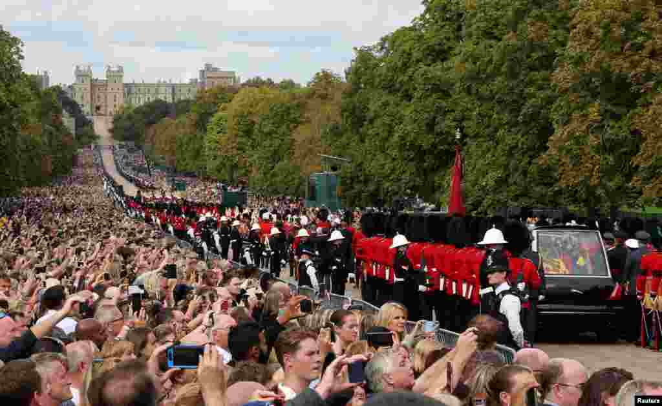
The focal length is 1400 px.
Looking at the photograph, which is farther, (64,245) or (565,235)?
(64,245)

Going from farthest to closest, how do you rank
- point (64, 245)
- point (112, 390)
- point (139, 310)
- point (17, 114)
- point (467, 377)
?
point (17, 114)
point (64, 245)
point (139, 310)
point (467, 377)
point (112, 390)

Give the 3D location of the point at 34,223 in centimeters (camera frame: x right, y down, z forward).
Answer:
(-1239, 85, 5841)

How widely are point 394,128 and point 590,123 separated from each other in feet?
72.0

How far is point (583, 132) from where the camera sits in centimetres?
3116

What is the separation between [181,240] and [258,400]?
39.9 metres

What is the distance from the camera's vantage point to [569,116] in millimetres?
33375

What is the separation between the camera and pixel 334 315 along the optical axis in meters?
9.66

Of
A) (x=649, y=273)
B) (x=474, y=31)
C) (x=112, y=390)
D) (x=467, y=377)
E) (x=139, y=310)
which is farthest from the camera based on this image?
(x=474, y=31)

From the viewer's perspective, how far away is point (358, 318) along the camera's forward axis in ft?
33.1

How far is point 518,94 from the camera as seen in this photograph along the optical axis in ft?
125

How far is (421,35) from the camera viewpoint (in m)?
52.1

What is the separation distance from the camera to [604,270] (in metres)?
19.0

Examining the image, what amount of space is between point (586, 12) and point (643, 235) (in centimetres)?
1132

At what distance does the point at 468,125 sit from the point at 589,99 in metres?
12.1

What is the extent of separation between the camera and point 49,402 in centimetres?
690

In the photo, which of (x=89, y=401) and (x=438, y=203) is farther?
(x=438, y=203)

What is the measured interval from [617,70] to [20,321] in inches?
862

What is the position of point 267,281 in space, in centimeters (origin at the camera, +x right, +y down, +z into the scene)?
(-73, 90, 1606)

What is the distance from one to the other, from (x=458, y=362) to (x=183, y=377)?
154 cm

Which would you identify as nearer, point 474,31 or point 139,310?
point 139,310

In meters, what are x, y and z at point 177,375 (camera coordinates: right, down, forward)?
(-0.85, 0.95, 7.71)

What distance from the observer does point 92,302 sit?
13.0m
